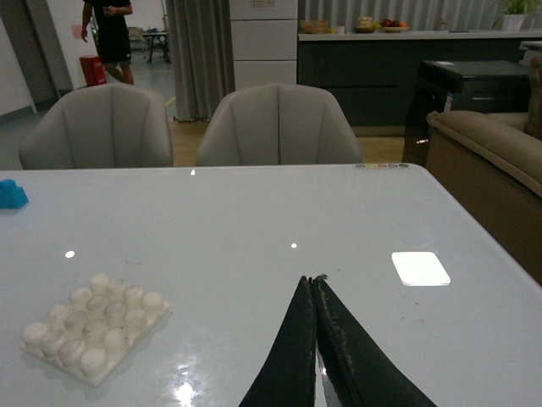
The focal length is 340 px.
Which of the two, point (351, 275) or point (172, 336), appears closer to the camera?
point (172, 336)

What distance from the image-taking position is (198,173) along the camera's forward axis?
2.839 feet

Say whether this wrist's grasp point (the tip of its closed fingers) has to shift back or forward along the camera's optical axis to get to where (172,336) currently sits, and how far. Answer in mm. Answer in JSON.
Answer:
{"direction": "forward", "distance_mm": 330}

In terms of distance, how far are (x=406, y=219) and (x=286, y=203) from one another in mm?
243

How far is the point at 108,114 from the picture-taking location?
1004mm

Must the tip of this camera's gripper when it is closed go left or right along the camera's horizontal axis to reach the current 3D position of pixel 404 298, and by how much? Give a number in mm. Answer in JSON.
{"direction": "right", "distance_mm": 185}

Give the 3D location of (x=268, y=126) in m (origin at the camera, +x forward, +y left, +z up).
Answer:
(0.977, 0.010, 0.234)

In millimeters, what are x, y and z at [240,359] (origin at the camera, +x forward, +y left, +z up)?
(402, 37, -181)

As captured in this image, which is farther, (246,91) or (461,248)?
(246,91)

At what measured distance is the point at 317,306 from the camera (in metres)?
0.084

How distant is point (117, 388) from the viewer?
37.1cm

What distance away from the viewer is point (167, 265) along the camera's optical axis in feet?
1.824

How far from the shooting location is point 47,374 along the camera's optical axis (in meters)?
0.387

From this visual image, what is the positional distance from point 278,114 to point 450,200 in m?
0.511

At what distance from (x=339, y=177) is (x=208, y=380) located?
1.888ft

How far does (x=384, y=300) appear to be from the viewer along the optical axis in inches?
18.98

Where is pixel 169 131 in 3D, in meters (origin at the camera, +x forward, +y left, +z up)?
(1.002, 0.302, 0.225)

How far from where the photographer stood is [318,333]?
0.267 ft

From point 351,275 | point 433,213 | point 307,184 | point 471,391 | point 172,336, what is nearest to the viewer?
point 471,391

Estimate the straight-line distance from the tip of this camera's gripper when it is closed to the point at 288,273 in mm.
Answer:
444

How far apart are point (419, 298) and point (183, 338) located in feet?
1.092

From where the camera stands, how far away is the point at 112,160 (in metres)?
1.033

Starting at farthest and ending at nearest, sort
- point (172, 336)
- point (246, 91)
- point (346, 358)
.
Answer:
1. point (246, 91)
2. point (172, 336)
3. point (346, 358)

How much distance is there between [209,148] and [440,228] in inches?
23.86

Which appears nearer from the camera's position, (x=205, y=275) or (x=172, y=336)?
(x=172, y=336)

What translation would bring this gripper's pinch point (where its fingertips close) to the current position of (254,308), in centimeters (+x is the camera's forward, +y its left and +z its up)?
(37.2, 3.1, -11.8)

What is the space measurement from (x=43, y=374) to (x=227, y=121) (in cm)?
73.3
